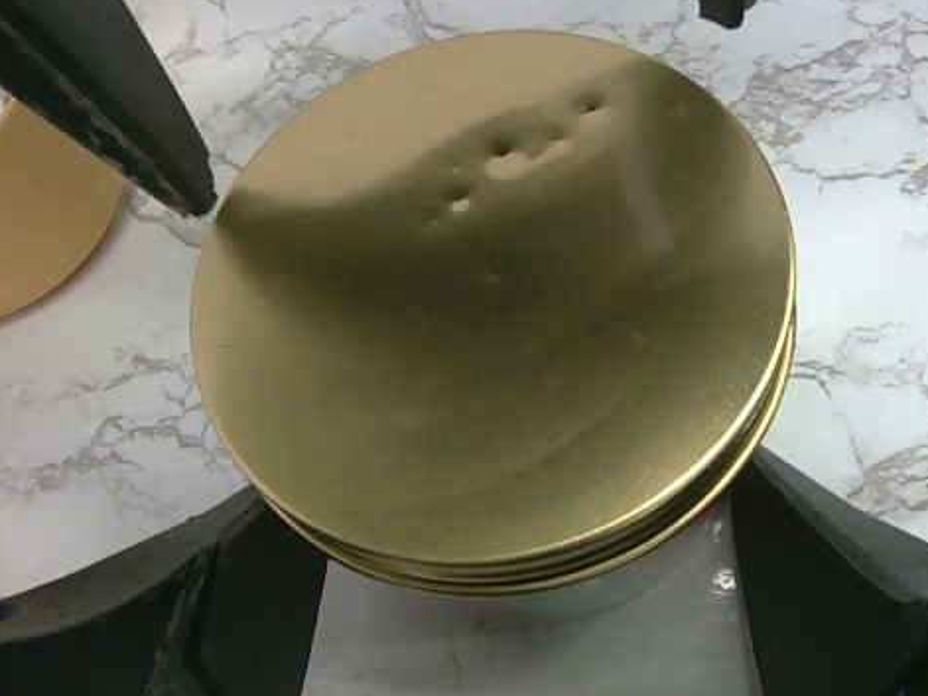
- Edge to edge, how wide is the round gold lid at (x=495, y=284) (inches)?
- 3.1 inches
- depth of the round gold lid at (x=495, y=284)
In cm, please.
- 9.9 centimetres
